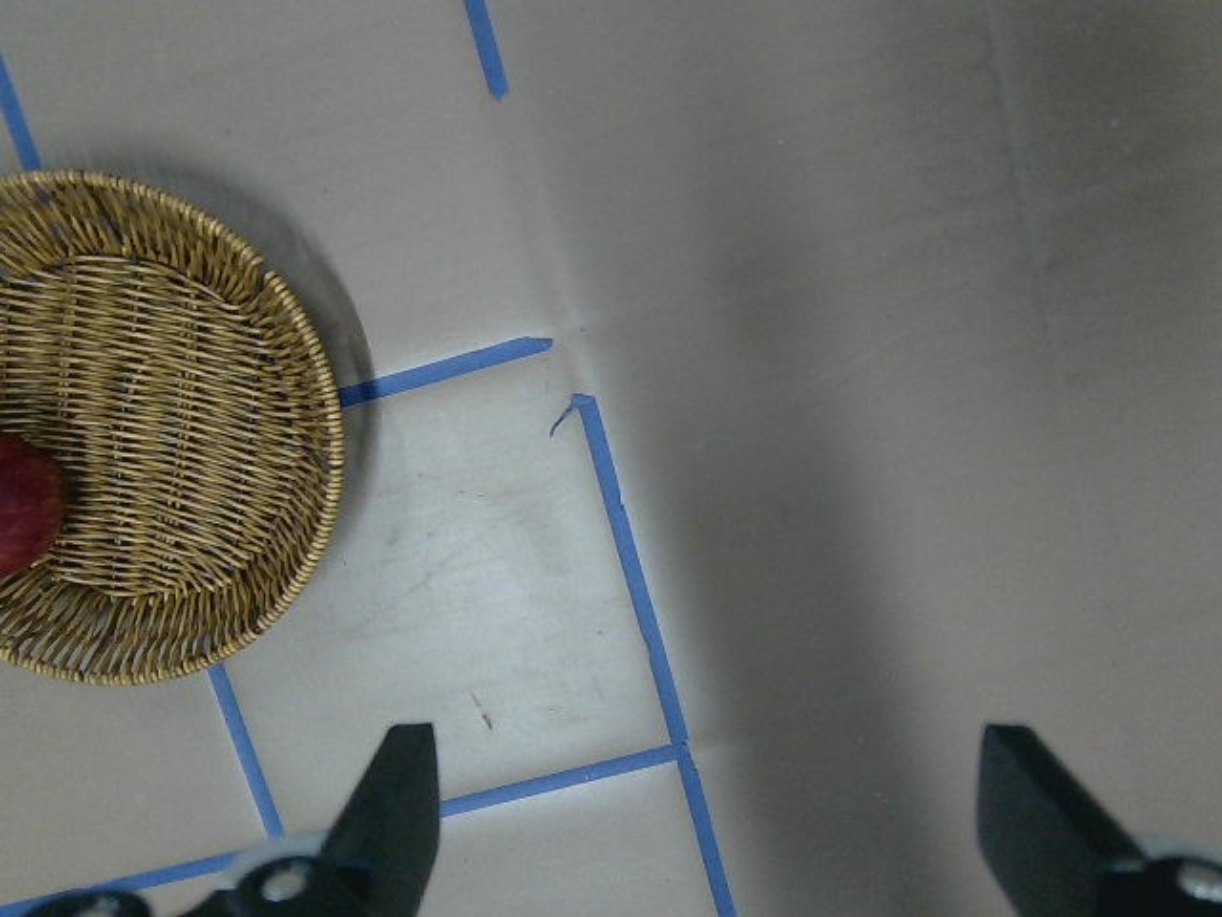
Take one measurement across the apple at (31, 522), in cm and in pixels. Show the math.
Actual size ≈ 5.7 cm
Edge pixels: (31, 446), (31, 564)
Size in pixels = 564 - 446 = 118 px
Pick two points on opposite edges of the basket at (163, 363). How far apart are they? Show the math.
Actual size ≈ 22.7 cm
Edge pixels: (171, 197), (171, 677)
Size in pixels = 677 - 197 = 480 px
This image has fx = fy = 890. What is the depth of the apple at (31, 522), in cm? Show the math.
Depth = focal length × actual size / size in pixels = 890 × 5.7 / 118 = 43.0 cm
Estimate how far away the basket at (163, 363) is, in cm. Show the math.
Depth = focal length × actual size / size in pixels = 890 × 22.7 / 480 = 42.1 cm
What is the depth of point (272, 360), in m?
0.446
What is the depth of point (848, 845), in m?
0.495
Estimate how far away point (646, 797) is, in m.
0.488
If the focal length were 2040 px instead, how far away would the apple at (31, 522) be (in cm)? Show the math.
Depth = focal length × actual size / size in pixels = 2040 × 5.7 / 118 = 98.5 cm
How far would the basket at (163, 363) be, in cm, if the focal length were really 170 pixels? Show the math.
Depth = focal length × actual size / size in pixels = 170 × 22.7 / 480 = 8.0 cm
